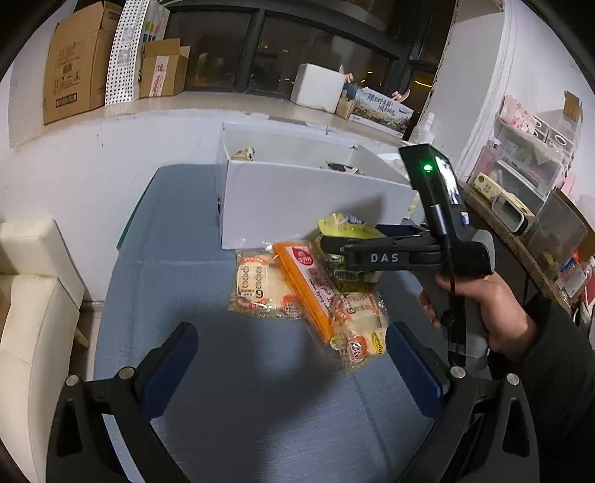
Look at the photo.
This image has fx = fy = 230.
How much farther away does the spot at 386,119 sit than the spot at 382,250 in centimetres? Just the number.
59.5
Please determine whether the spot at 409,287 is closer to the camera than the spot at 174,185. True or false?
True.
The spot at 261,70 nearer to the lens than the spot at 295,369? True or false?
False.
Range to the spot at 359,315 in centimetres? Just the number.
21.3
